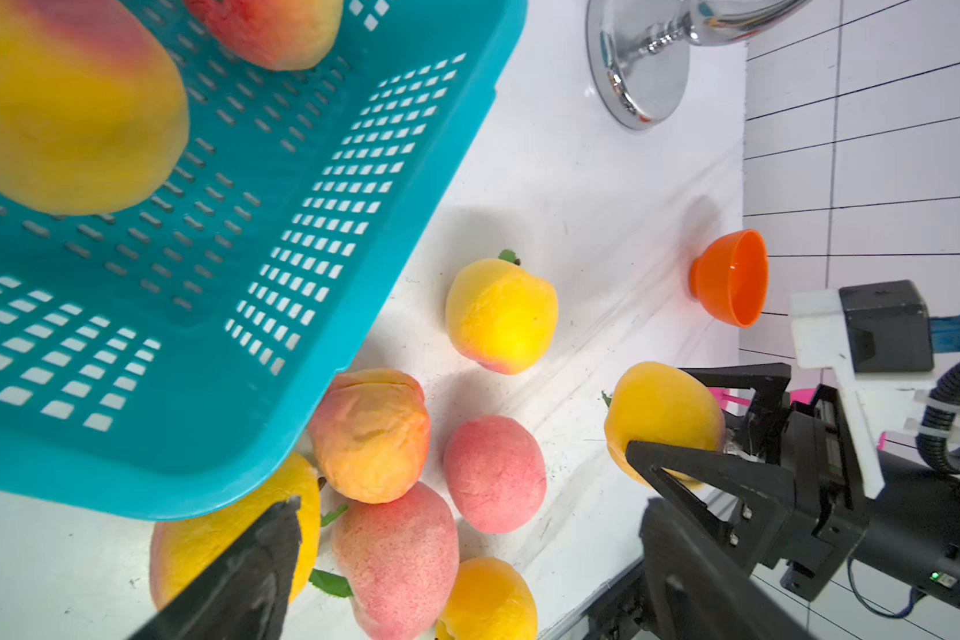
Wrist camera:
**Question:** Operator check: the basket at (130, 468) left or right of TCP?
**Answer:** left

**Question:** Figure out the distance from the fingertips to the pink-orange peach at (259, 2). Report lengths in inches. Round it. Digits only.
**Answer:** 8

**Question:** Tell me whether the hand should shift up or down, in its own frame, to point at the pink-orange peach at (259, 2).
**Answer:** up

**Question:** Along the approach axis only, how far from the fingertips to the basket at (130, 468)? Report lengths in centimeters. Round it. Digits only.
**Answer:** 2

